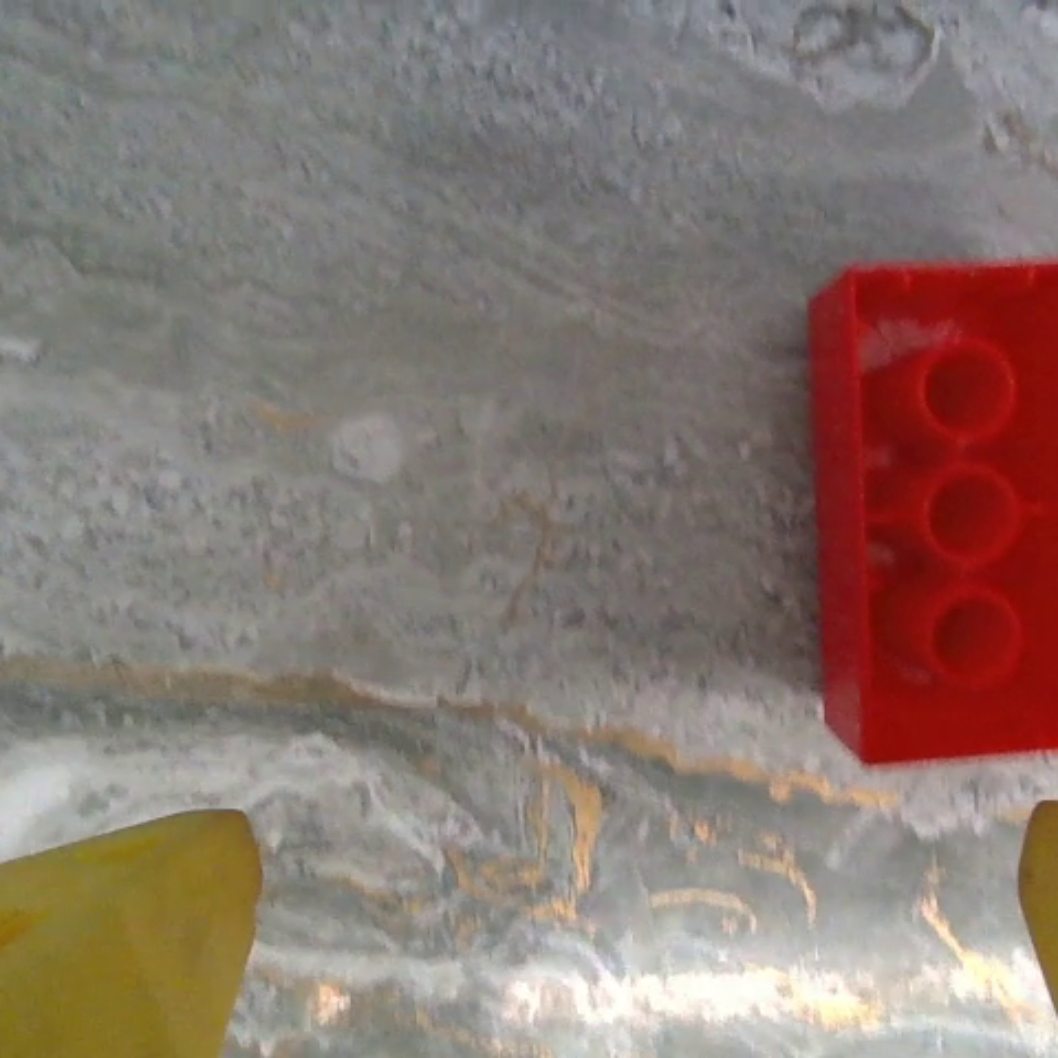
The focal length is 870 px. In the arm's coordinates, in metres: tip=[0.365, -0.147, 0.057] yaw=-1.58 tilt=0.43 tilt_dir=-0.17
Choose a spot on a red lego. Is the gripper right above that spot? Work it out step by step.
Red lego: pixel (953, 369)
Where the gripper would land: (617, 754)
Offset right in the picture ≈ 0.042 m
Offset up in the picture ≈ 0.055 m
Picture right, in the arm's axes = (cos(yaw), sin(yaw)) = (cos(-1.58), sin(-1.58)) = (-0.009, -1.000)
Picture up, in the arm's axes = (-sin(yaw), cos(yaw)) = (1.000, -0.009)
Move = offset right * picture right + offset up * picture up = 0.042 * (-0.009, -1.000) + 0.055 * (1.000, -0.009) = (0.055, -0.042) m
Target = tip + move = (0.365, -0.147) + (0.055, -0.042) = (0.420, -0.189) m
Distance to move = sqrt(0.055^2 + (-0.042)^2) = 0.069 m
Lined up (within 0.02 m)? 0.069 >= 0.02, so no
